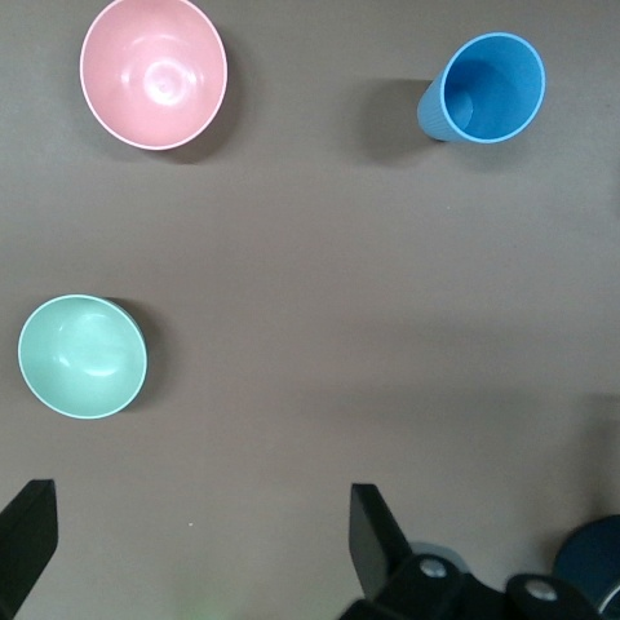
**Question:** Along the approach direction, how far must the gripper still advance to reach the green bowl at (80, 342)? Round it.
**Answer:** 0.41 metres along the approach axis.

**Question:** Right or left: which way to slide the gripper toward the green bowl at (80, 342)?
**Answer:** I'd say left.

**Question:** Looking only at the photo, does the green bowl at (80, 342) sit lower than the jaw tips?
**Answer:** No.

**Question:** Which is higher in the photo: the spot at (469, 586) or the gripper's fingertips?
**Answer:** The gripper's fingertips are higher in the photo.

